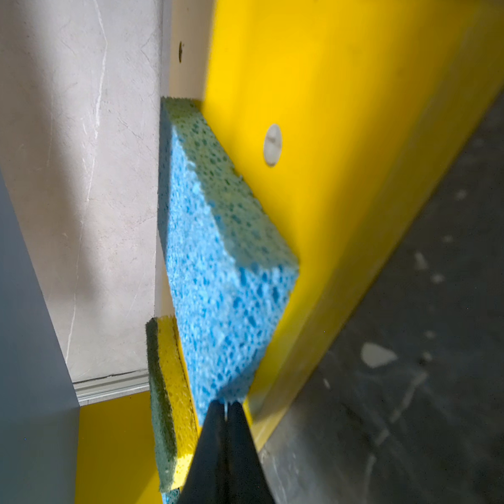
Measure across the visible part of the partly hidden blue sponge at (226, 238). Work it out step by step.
Physical span: about 10.0 cm
Edge pixels: (203, 116), (253, 376)
Apparent span = sqrt((253 - 203)^2 + (376 - 116)^2) = 265 px
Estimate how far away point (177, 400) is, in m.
0.196
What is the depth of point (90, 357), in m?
0.688
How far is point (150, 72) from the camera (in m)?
0.340
